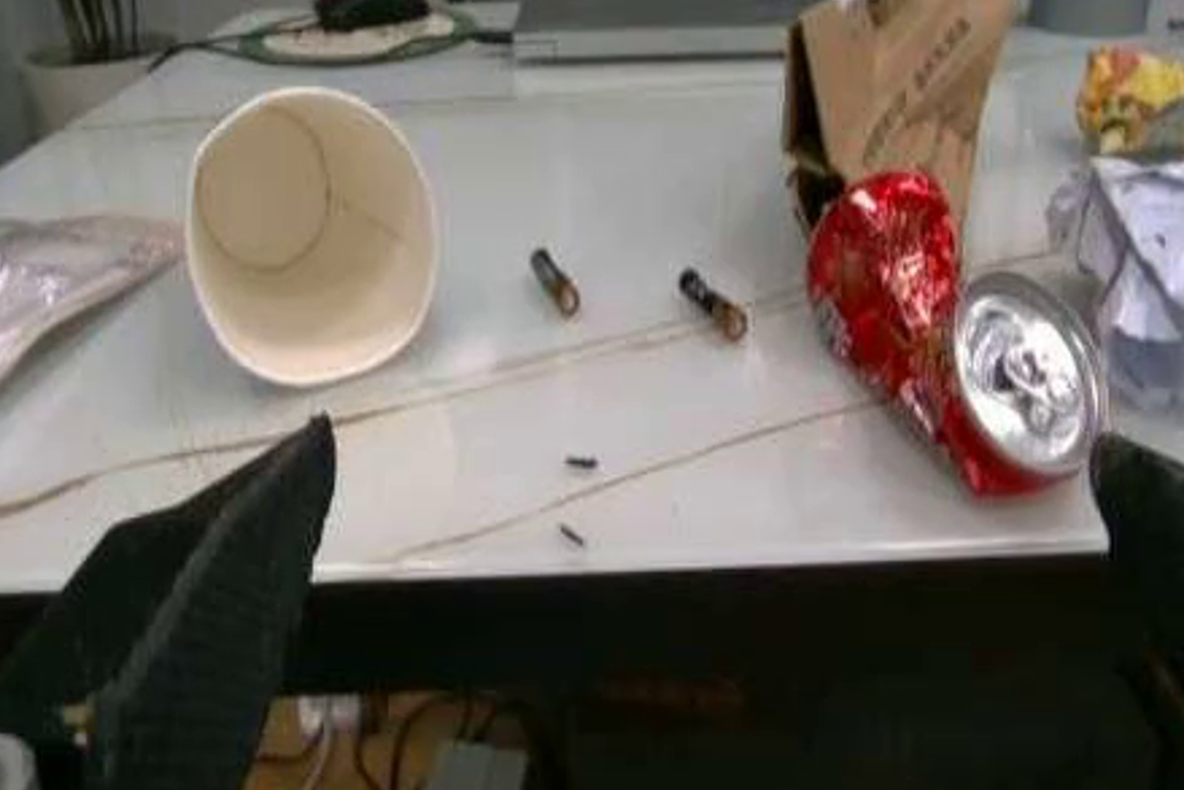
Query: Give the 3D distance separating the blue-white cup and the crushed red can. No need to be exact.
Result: Around 242 mm
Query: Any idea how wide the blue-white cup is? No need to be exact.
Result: Around 90 mm
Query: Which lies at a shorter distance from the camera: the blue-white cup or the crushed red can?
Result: The crushed red can
